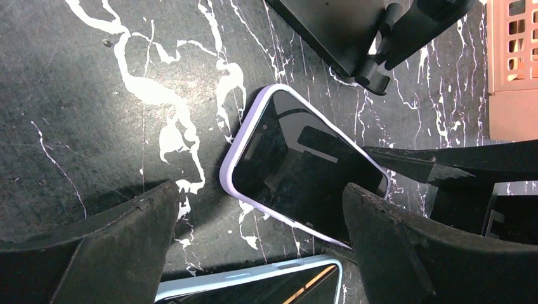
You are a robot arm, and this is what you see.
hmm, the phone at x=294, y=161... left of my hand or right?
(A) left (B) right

B

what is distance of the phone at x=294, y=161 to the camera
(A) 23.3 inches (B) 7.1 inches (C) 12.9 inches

B

